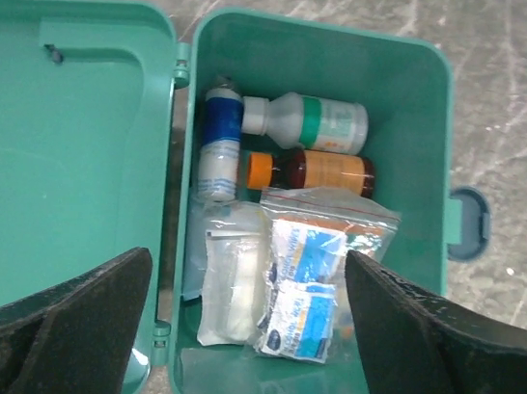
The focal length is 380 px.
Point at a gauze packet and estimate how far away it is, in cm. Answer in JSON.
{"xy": [230, 289], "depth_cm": 27.3}
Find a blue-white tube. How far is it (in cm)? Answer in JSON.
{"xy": [219, 144], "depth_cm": 27.8}
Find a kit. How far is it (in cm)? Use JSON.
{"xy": [418, 105], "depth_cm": 25.2}
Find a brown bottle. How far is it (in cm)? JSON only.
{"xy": [311, 170], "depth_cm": 29.1}
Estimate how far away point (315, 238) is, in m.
0.25
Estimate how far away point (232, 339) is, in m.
0.28
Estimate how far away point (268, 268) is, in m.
0.26
